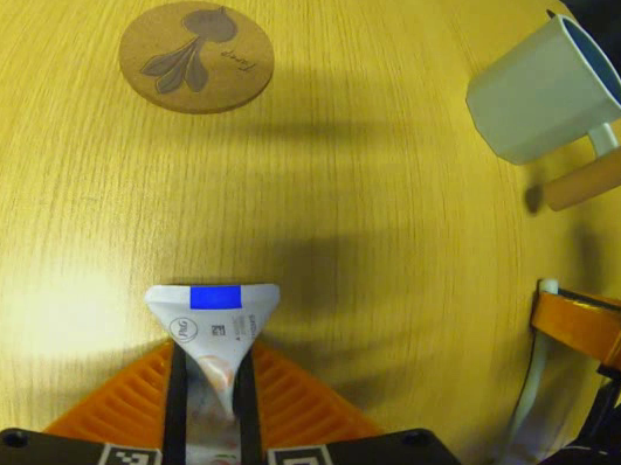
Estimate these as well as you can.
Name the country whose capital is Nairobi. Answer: Nairobi is the capital of Kenya.
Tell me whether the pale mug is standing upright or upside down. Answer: The mug is standing upright.
Find how much deeper pixel <107, 349> is than pixel <109, 417> in this image. Answer in m. Answer: 0.046 meters
What depth does the camera see the white toothpaste tube @ <214, 319> at? Answer in m. Answer: 0.126 meters
Find the depth of the round cork coaster @ <195, 57>. Answer in m. Answer: 0.164 meters
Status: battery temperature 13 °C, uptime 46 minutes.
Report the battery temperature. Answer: The battery temperature is 13 °C.
From the camera, how far is pixel <305, 195>? Answer in m. Answer: 0.173 meters
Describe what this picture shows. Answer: A gripper with orange fingers holds a white item with a blue stripe over a yellowish wooden table, with a round brown disc and a pale mug also in view.
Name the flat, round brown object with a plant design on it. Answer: A cork coaster
